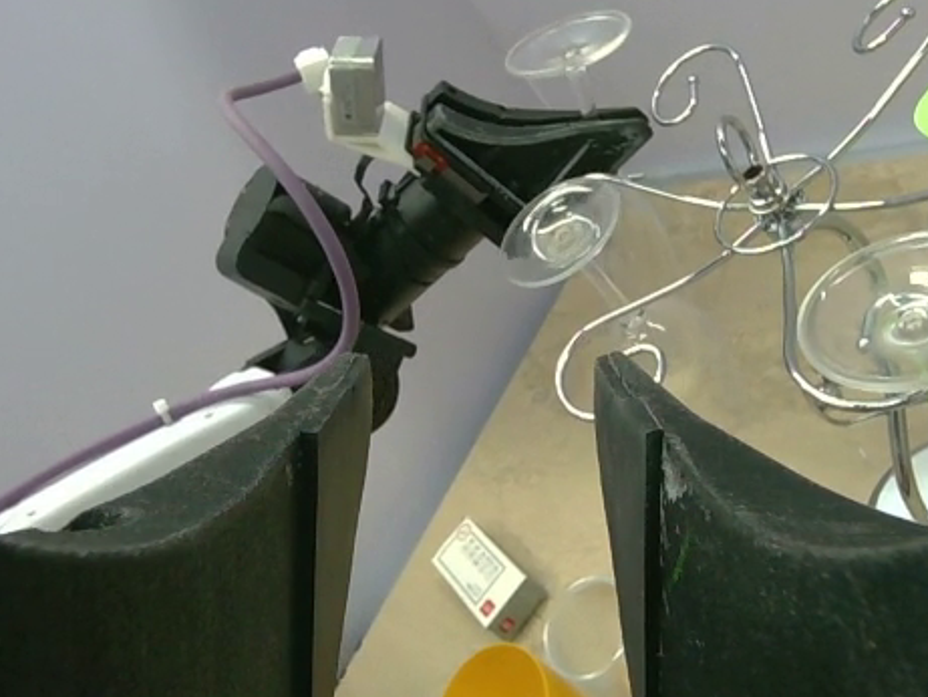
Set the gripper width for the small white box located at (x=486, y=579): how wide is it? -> 5.6 cm.
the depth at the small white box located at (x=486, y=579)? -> 70.5 cm.
